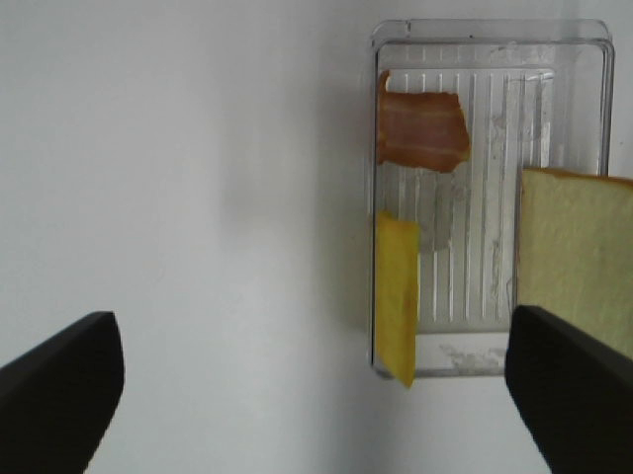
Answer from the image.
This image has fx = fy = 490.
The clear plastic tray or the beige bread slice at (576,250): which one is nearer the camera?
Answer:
The beige bread slice.
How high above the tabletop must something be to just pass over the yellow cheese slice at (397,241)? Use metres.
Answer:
0.084 metres.
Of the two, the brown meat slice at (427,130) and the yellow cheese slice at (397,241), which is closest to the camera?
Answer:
The yellow cheese slice.
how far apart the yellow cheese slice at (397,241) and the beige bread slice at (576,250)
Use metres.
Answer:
0.101 metres.
